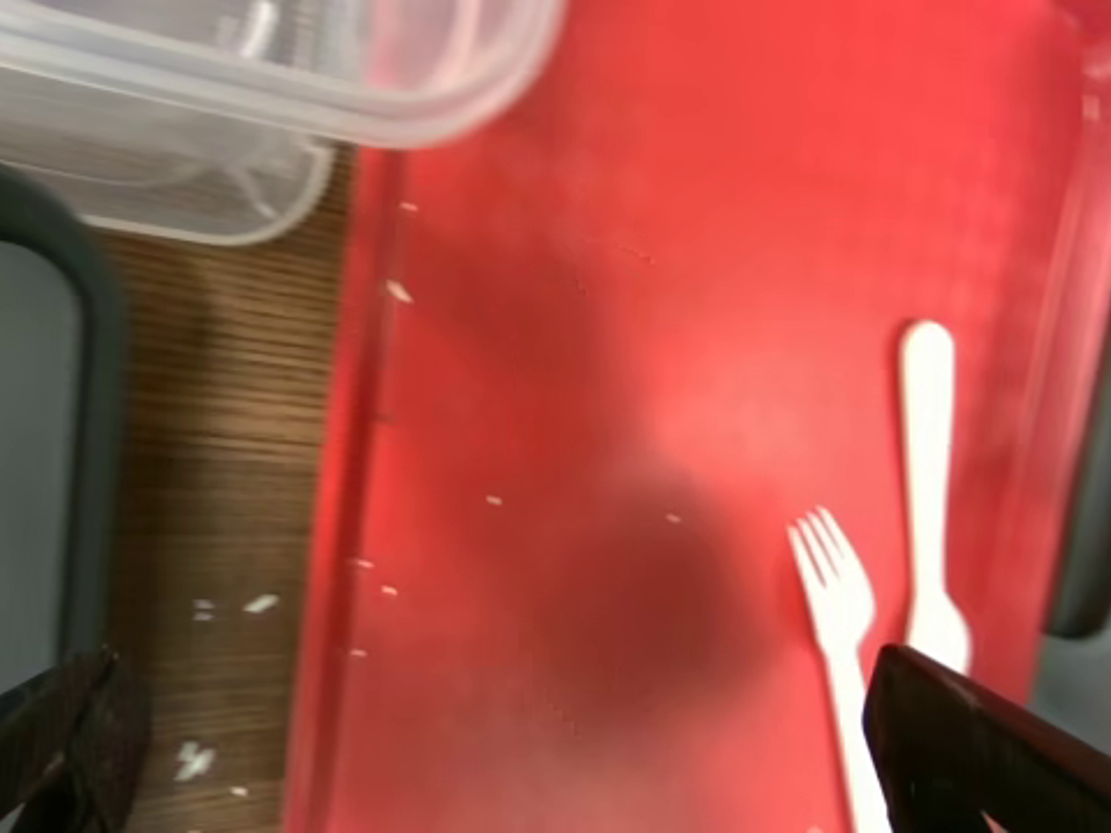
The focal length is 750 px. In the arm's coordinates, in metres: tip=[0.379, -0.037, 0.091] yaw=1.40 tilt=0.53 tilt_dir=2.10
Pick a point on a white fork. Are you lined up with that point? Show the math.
White fork: pixel (834, 577)
Going straight down, the gripper lands at: (338, 507)
Error right in the image ~ 0.169 m
Error up in the image ~ -0.041 m
Image right, in the arm's axes = (cos(yaw), sin(yaw)) = (cos(1.40), sin(1.40)) = (0.170, 0.985)
Image up, in the arm's axes = (-sin(yaw), cos(yaw)) = (-0.985, 0.170)
Move = error right * image right + error up * image up = 0.169 * (0.170, 0.985) + (-0.041) * (-0.985, 0.170) = (0.069, 0.159) m
New position = tip + move = (0.379, -0.037) + (0.069, 0.159) = (0.448, 0.122) m
Distance to move = sqrt(0.069**2 + 0.159**2) = 0.173 m
Lined up (within 0.02 m)? 0.173 >= 0.02, so no
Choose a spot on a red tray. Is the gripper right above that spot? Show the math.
Red tray: pixel (776, 177)
Going straight down, the gripper lands at: (338, 507)
Error right in the image ~ 0.135 m
Error up in the image ~ 0.091 m
Image right, in the arm's axes = (cos(yaw), sin(yaw)) = (cos(1.40), sin(1.40)) = (0.170, 0.985)
Image up, in the arm's axes = (-sin(yaw), cos(yaw)) = (-0.985, 0.170)
Move = error right * image right + error up * image up = 0.135 * (0.170, 0.985) + 0.091 * (-0.985, 0.170) = (-0.067, 0.148) m
New position = tip + move = (0.379, -0.037) + (-0.067, 0.148) = (0.312, 0.111) m
Distance to move = sqrt((-0.067)**2 + 0.148**2) = 0.162 m
Lined up (within 0.02 m)? 0.162 >= 0.02, so no
